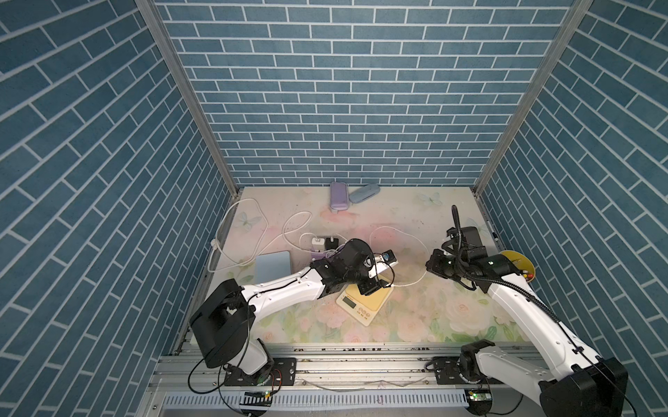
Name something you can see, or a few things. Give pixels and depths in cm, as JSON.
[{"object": "white charger adapter", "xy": [319, 244], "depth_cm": 94.0}, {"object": "black charger adapter", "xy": [330, 245], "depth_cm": 95.0}, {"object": "power strip white cord", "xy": [261, 247], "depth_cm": 101.7}, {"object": "grey blue case", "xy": [368, 191], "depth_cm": 119.8}, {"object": "purple case", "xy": [339, 196], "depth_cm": 117.6}]
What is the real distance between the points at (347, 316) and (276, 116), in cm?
77.5
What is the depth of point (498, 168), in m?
1.129
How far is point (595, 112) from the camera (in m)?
0.685
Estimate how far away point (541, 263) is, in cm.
87.2
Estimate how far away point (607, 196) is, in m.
0.655
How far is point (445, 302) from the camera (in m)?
0.888
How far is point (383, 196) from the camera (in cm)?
121.5
